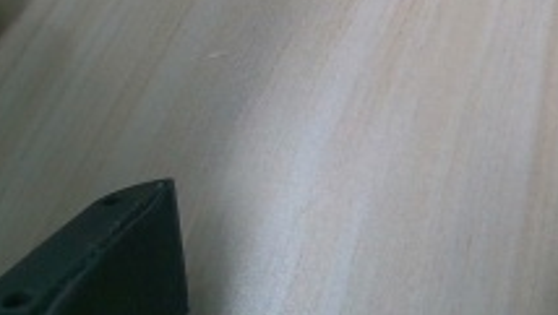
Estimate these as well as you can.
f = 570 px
Depth of pixel column 496, row 305 from the viewer? 9.6cm.
What's the range from the camera to pixel column 332, row 285? Close to 10.2cm.
Does pixel column 29, row 219 lie beyond 8cm of the camera? Answer yes or no. yes
